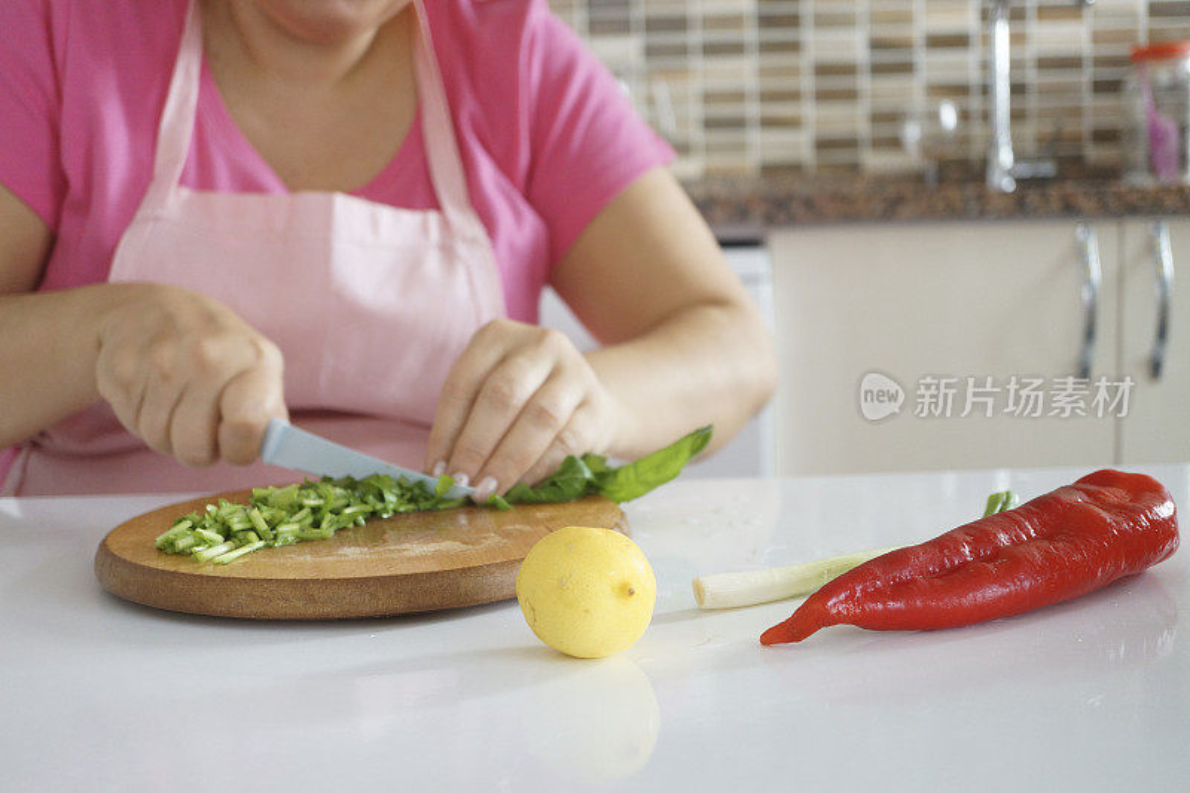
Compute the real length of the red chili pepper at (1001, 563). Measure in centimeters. 19.1 cm
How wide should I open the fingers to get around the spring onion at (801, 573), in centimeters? 1.4 cm
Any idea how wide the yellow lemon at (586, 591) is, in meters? 0.058 m
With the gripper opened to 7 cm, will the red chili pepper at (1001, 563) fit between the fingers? yes
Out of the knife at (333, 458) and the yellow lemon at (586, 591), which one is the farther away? the knife
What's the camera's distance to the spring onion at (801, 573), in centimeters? 86.6 cm
